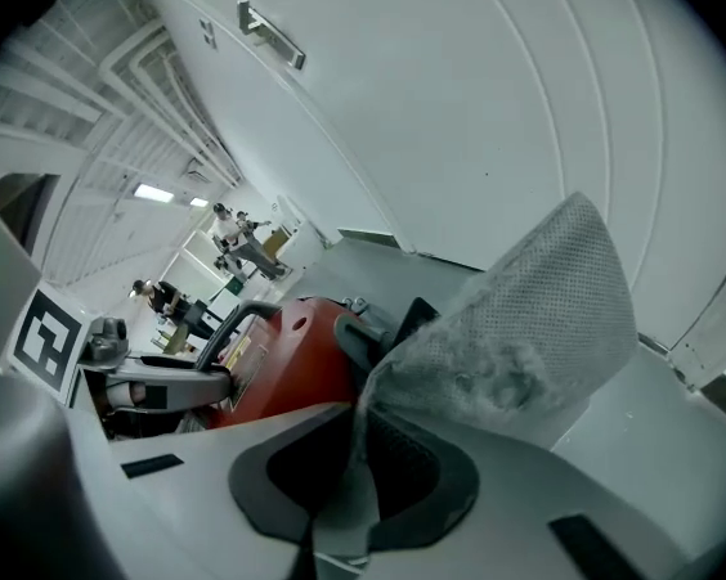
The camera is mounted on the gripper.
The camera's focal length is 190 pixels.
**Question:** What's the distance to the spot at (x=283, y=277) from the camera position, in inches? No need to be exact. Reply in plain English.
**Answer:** Measured from the camera, the spot at (x=283, y=277) is 133 in away.

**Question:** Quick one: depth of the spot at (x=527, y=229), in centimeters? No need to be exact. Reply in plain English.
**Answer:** Seen from the camera, the spot at (x=527, y=229) lies at a depth of 36 cm.

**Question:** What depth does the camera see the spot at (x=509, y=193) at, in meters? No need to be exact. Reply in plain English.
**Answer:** The distance from the camera to the spot at (x=509, y=193) is 0.34 m.

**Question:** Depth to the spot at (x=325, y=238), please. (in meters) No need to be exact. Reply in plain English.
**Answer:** From the lens, the spot at (x=325, y=238) is about 2.63 m away.

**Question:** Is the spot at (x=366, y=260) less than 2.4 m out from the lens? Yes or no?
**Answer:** Yes.

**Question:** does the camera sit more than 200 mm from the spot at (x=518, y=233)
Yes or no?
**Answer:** Yes.

